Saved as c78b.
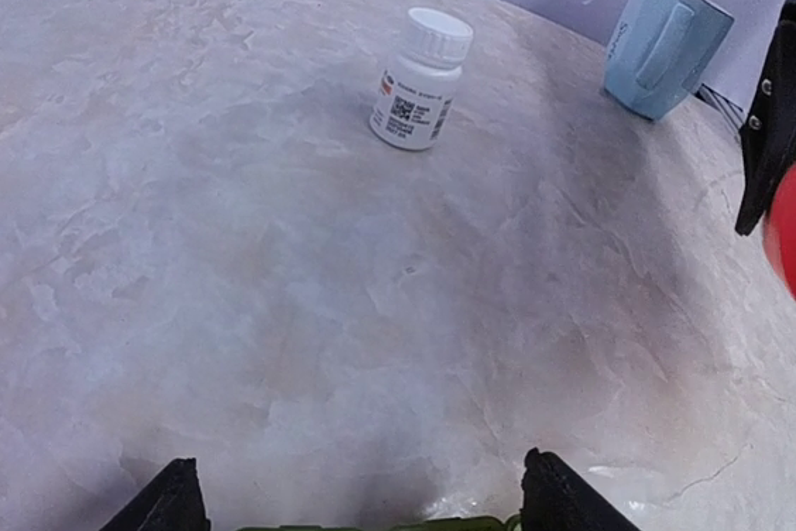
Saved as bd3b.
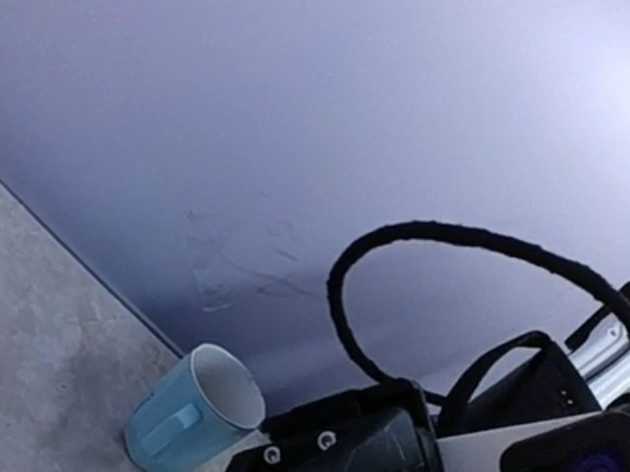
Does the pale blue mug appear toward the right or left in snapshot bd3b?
left

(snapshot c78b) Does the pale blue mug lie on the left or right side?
right

